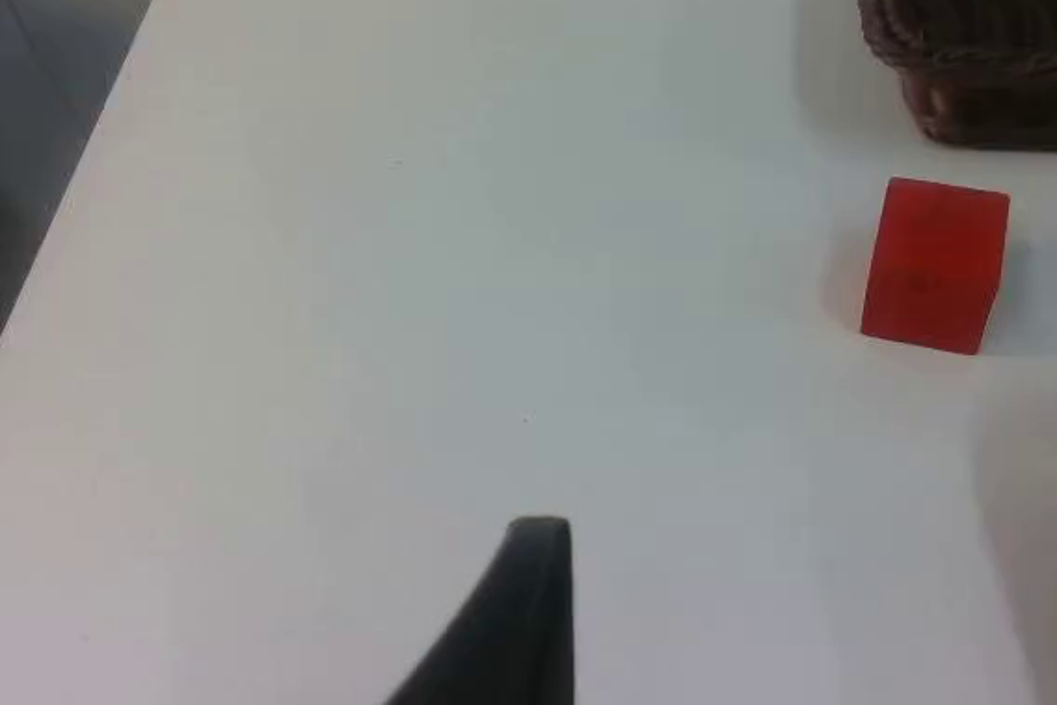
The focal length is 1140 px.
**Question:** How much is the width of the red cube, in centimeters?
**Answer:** About 4.9 cm across.

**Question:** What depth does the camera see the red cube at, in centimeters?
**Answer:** Roughly 44.9 cm from the viewpoint.

